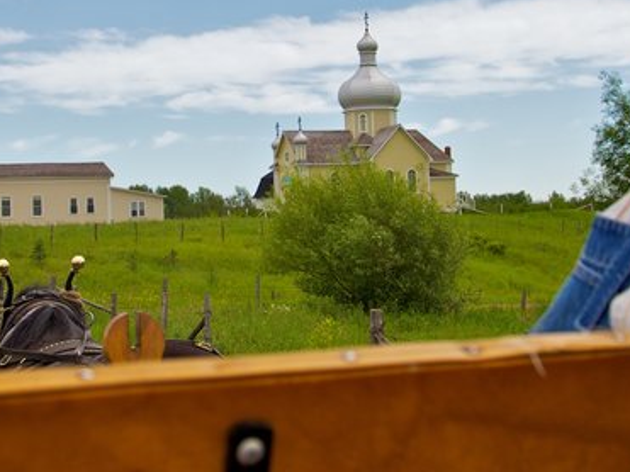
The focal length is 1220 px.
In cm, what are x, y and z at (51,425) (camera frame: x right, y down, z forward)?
(-27, 19, 123)

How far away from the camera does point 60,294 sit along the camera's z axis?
7.00 metres

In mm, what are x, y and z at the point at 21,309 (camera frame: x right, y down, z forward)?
(-1684, 423, 6934)

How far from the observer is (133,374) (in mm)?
1252

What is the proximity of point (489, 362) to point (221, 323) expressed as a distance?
75.0 ft

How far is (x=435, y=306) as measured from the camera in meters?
33.7

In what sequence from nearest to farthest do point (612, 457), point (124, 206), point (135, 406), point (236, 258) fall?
point (135, 406), point (612, 457), point (236, 258), point (124, 206)

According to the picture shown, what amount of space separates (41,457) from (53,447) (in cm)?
2

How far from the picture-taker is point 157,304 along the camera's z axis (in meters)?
31.6

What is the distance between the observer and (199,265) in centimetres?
4395

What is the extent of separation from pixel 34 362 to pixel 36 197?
68162 mm

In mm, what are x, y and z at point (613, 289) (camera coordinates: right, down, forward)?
(503, 89, 2079)

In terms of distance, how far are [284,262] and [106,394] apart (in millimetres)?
33153

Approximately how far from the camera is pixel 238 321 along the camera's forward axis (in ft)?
81.8

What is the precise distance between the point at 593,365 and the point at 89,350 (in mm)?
5147

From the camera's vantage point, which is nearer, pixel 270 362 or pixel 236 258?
pixel 270 362

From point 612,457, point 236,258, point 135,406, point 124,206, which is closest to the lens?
point 135,406

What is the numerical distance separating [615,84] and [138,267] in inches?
710

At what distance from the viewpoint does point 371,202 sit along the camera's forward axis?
3457 centimetres

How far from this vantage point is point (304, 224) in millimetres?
34256

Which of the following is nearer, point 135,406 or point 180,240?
point 135,406

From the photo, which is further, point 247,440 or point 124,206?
point 124,206

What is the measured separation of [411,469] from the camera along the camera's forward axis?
142 cm
